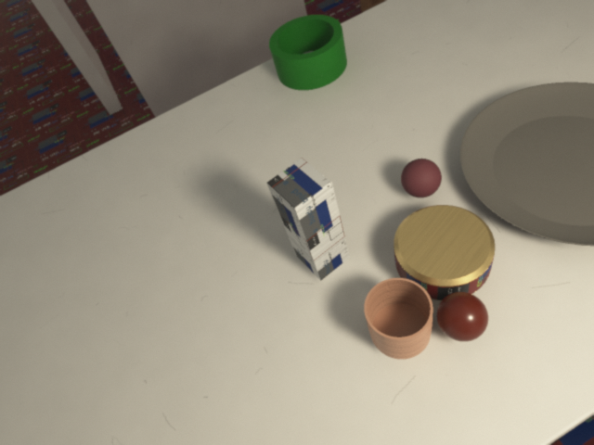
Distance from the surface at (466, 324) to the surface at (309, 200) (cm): 15.4 cm
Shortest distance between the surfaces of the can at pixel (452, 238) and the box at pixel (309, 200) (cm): 4.4 cm
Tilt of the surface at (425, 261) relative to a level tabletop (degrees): 0°
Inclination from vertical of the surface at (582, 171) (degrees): 90°
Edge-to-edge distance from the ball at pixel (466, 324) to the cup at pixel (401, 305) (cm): 0.4 cm
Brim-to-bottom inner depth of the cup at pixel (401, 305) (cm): 4.3 cm
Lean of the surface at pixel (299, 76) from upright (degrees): 0°
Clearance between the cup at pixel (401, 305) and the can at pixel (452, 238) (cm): 1.0 cm
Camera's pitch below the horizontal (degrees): 52°
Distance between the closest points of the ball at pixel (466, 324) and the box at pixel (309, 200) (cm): 9.9 cm
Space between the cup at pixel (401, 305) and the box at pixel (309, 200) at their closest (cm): 5.9 cm
